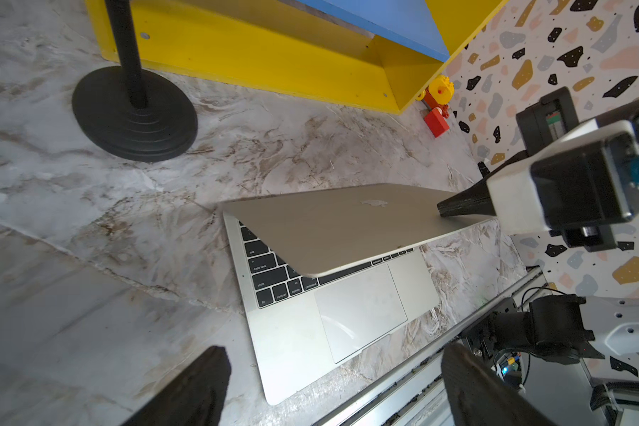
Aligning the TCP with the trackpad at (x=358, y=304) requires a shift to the right.
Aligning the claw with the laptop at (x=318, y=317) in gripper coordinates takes 23 mm to the left and 145 mm down.
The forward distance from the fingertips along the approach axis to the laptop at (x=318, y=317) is 153 mm.
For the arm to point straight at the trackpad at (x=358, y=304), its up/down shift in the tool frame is 157 mm down.
